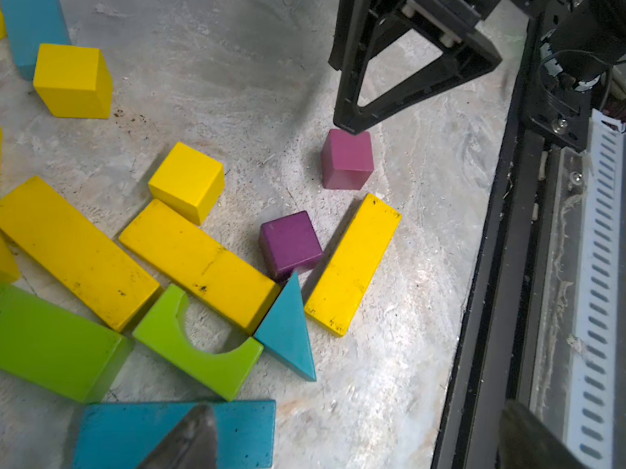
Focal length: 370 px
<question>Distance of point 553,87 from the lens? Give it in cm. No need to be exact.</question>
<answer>33 cm</answer>
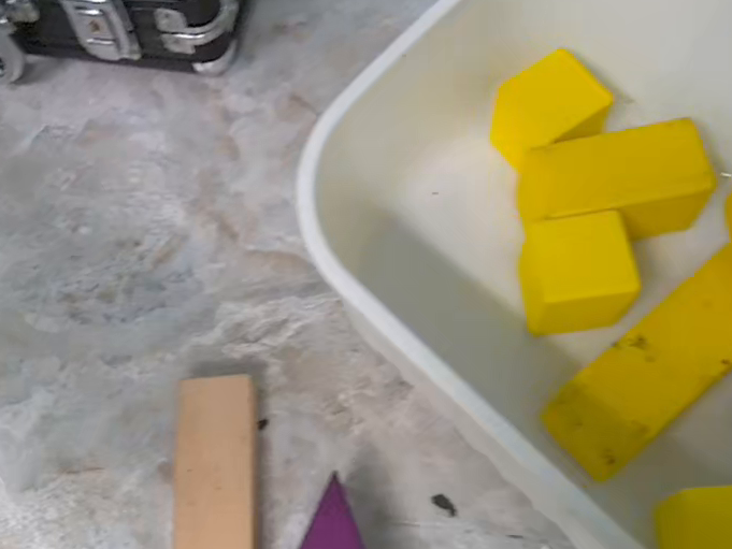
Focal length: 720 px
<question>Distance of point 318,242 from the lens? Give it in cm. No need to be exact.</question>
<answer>23 cm</answer>
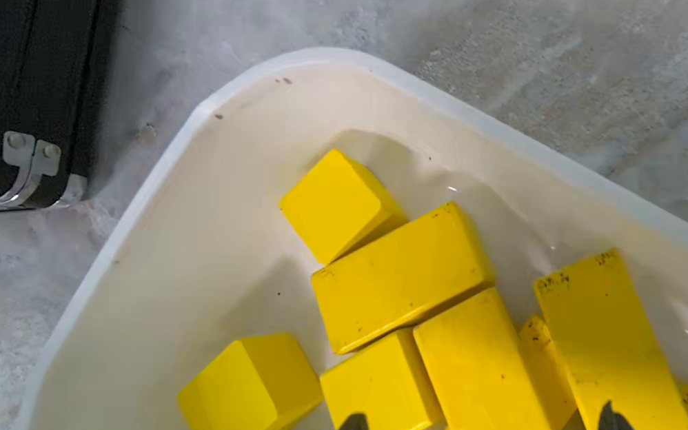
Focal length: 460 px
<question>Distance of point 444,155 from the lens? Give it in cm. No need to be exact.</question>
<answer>16 cm</answer>
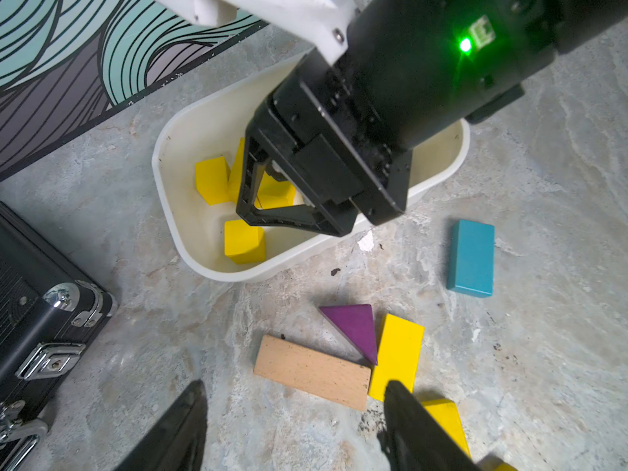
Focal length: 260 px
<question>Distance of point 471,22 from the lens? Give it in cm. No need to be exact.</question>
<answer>8 cm</answer>
